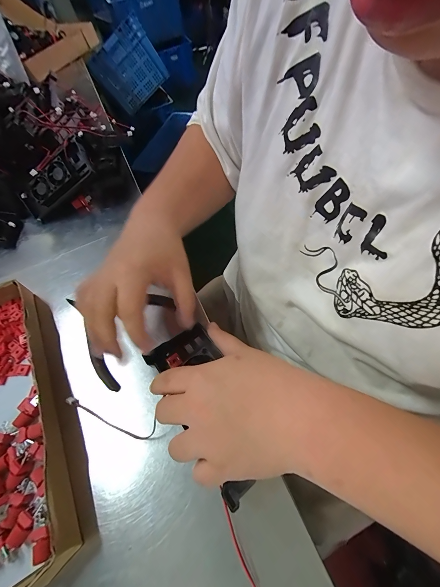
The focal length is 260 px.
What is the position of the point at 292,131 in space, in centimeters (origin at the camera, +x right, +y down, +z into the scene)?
(6.0, -13.3, 21.1)

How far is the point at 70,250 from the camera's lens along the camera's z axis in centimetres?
41.1

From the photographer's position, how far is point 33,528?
21.5 centimetres

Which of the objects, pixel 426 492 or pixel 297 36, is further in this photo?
pixel 297 36

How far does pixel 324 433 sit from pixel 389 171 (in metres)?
0.167

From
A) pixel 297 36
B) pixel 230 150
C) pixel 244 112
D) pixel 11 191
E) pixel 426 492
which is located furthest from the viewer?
pixel 11 191

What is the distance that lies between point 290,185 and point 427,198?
110 millimetres

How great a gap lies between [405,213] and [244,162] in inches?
6.58

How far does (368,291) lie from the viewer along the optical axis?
0.198 meters

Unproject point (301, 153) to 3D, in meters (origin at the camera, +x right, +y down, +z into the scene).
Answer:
(0.068, -0.117, 0.215)

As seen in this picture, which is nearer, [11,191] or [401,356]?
[401,356]

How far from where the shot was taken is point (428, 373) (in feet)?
0.620

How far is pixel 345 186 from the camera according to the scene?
196mm

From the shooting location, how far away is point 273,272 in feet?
0.965

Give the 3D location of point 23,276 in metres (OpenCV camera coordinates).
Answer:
(-0.308, -0.027, 0.401)

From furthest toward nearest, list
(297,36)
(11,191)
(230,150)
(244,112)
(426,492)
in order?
(11,191)
(230,150)
(244,112)
(297,36)
(426,492)

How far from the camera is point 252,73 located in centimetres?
22.9

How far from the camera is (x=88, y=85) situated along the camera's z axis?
2.569ft

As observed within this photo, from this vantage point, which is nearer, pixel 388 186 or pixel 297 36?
pixel 388 186

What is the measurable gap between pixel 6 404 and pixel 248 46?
428mm

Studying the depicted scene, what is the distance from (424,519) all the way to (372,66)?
267 millimetres

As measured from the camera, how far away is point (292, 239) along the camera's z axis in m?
0.258
